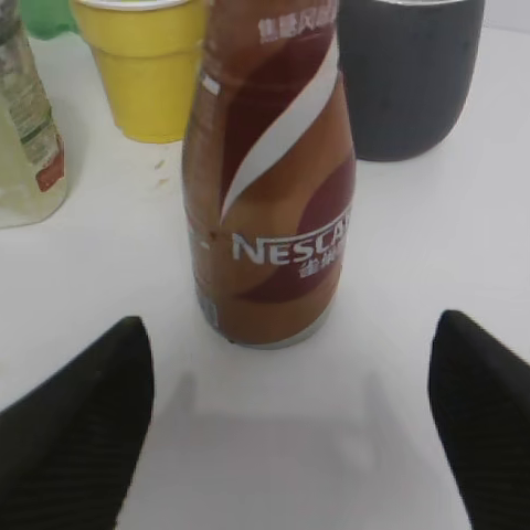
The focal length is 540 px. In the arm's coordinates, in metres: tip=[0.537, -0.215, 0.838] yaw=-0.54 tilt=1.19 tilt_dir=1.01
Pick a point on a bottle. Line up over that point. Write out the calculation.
Bottle: pixel (271, 199)
Going straight down, the gripper lands at: (280, 482)
Gap right in the image ≈ -0.006 m
Gap up in the image ≈ 0.047 m
Image right, in the arm's axes = (cos(yaw), sin(yaw)) = (cos(-0.54), sin(-0.54)) = (0.858, -0.514)
Image up, in the arm's axes = (-sin(yaw), cos(yaw)) = (0.514, 0.858)
Move = gap right · image right + gap up · image up = -0.006 · (0.858, -0.514) + 0.047 · (0.514, 0.858) = (0.019, 0.043) m
New position = tip + move = (0.537, -0.215) + (0.019, 0.043) = (0.556, -0.172) m
Length of the move = √(0.019² + 0.043²) = 0.047 m
Lined up before the move (within 0.02 m)? 0.047 ≥ 0.02, so no
